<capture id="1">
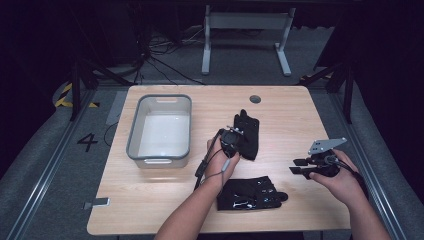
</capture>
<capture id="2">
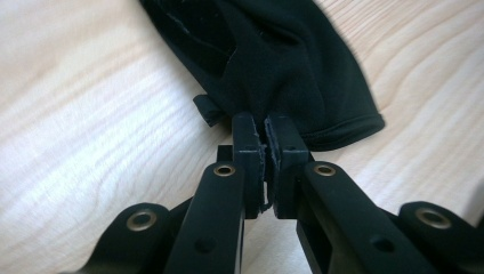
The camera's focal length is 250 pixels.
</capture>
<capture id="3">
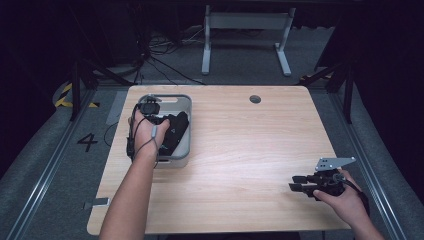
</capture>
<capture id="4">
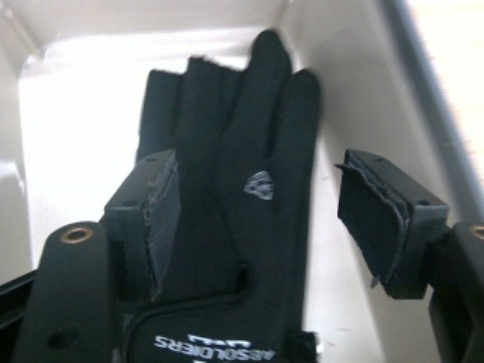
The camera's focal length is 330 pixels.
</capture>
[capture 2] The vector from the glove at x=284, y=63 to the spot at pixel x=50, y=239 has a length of 13.2 centimeters.
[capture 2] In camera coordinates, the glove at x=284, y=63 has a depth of 11.8 centimeters.
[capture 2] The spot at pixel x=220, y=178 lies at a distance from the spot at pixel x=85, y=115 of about 9.3 centimeters.
